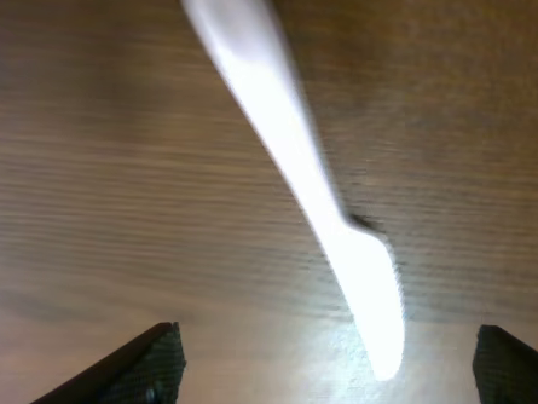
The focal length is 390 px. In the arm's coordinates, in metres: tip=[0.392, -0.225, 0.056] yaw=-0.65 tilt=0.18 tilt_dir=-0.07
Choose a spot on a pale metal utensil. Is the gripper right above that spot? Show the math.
Pale metal utensil: pixel (229, 9)
Going straight down, the gripper lands at: (300, 236)
Error right in the picture ≈ -0.021 m
Error up in the picture ≈ 0.081 m
Picture right, in the arm's axes = (cos(yaw), sin(yaw)) = (cos(-0.65), sin(-0.65)) = (0.796, -0.605)
Picture up, in the arm's axes = (-sin(yaw), cos(yaw)) = (0.605, 0.796)
Move = error right × picture right + error up × picture up = -0.021 × (0.796, -0.605) + 0.081 × (0.605, 0.796) = (0.032, 0.077) m
New position = tip + move = (0.392, -0.225) + (0.032, 0.077) = (0.424, -0.148) m
Distance to move = √(0.032² + 0.077²) = 0.083 m
Lined up (within 0.02 m)? 0.083 ≥ 0.02, so no
